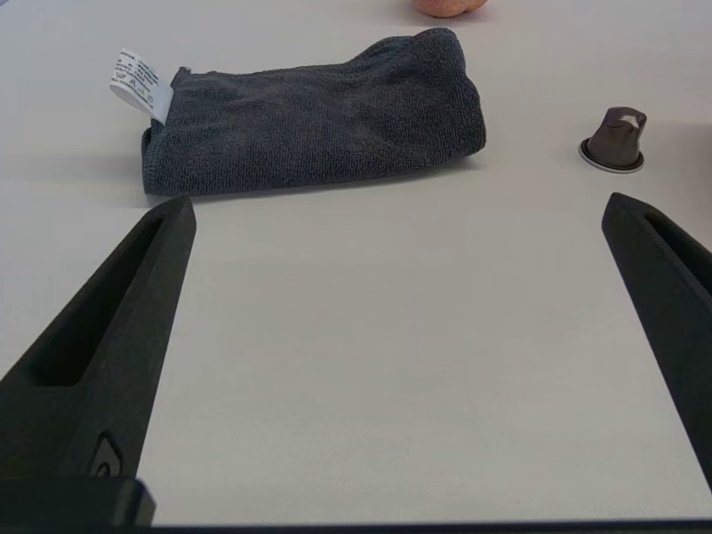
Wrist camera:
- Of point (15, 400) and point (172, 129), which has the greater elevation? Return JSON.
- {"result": "point (15, 400)"}
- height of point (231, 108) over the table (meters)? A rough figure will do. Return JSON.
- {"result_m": 0.03}
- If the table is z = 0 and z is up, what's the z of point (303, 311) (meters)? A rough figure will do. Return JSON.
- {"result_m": 0.00}
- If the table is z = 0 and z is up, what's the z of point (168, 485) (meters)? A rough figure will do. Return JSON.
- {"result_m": 0.00}
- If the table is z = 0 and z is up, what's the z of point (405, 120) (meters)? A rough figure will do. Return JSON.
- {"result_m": 0.02}
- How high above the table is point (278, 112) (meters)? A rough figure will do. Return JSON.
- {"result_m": 0.03}
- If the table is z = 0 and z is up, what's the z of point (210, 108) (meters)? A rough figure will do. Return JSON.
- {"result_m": 0.03}
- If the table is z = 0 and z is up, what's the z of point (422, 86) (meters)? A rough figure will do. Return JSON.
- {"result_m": 0.03}
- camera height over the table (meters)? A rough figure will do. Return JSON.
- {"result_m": 0.18}
